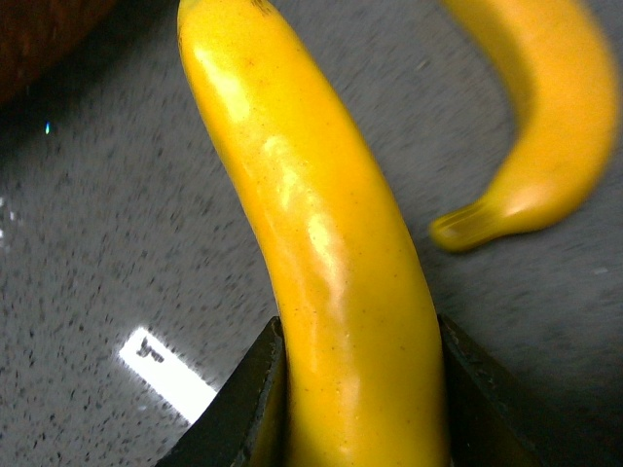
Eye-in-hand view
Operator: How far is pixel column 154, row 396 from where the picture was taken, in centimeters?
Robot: Roughly 15.6 cm
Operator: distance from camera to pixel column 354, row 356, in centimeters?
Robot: Roughly 7.5 cm
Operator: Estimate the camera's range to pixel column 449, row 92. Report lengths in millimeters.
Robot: Roughly 199 mm
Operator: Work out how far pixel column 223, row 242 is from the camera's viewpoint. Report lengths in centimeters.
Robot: Roughly 17.7 cm
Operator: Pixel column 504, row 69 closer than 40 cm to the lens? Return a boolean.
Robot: True
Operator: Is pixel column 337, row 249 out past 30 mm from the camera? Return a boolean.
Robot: True
